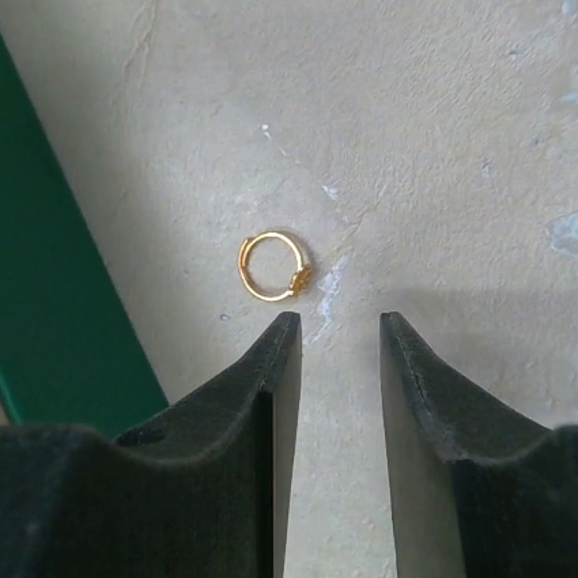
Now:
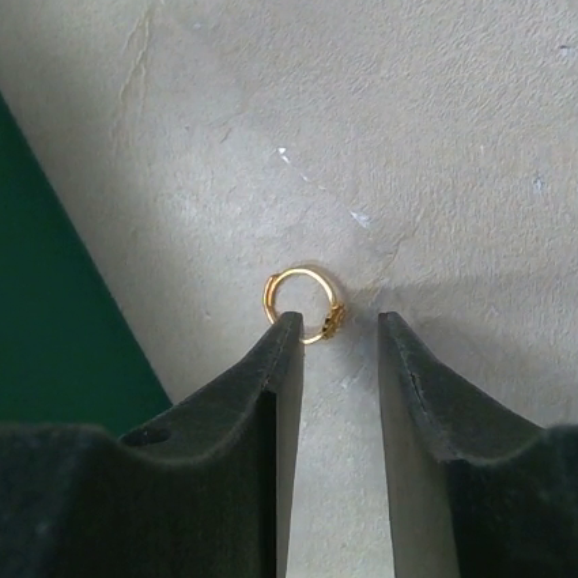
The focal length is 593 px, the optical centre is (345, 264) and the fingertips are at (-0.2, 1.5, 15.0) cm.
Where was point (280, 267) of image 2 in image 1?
[256, 231]
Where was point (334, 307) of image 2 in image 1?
[301, 269]
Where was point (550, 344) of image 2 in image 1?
[489, 312]
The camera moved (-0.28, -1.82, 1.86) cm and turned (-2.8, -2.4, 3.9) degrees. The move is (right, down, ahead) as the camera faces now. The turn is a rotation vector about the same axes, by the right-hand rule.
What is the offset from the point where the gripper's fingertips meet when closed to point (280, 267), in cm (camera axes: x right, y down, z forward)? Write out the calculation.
Match in image 1: (256, 231)
Lens distortion: small
Without the rotation = (256, 231) rotated by (2.8, 2.4, -3.9) degrees = (278, 207)
Parallax in y = 207 - 267 = -60 px
Pixels from centre = 207 - 264 = -57 px
Depth = (focal length · move down - pixels from centre · move ahead) / parallax = (593 · (-1.82) - (-57) · 1.86) / (-60) = (-1079.26 - (-106.02)) / (-60) = -973.24 / (-60) = 16.2 cm
Right of the camera = (x - centre x) · depth / focal length = (280 - 345) · 16.2 / 593 = -1.8 cm
Down from the camera = (y - centre y) · depth / focal length = (267 - 264) · 16.2 / 593 = 0.1 cm
From the fingertips = (right, down, depth) - fingertips = (-1.8, 0.1, 16.2) - (-0.2, 1.5, 15.0) = (-1.6, -1.4, 1.2) cm
Between the fingers? no
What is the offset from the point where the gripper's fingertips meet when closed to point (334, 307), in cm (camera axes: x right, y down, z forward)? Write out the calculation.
Match in image 1: (301, 269)
Lens distortion: small
Without the rotation = (301, 269) rotated by (2.8, 2.4, -3.9) degrees = (325, 242)
Parallax in y = 242 - 307 = -65 px
Pixels from centre = 242 - 264 = -22 px
Depth = (focal length · move down - pixels from centre · move ahead) / parallax = (593 · (-1.82) - (-22) · 1.86) / (-65) = (-1079.26 - (-40.92)) / (-65) = -1038.34 / (-65) = 16.0 cm
Right of the camera = (x - centre x) · depth / focal length = (334 - 345) · 16.0 / 593 = -0.3 cm
Down from the camera = (y - centre y) · depth / focal length = (307 - 264) · 16.0 / 593 = 1.2 cm
From the fingertips = (right, down, depth) - fingertips = (-0.3, 1.2, 16.0) - (-0.2, 1.5, 15.0) = (-0.1, -0.3, 1.0) cm
Between the fingers? maybe
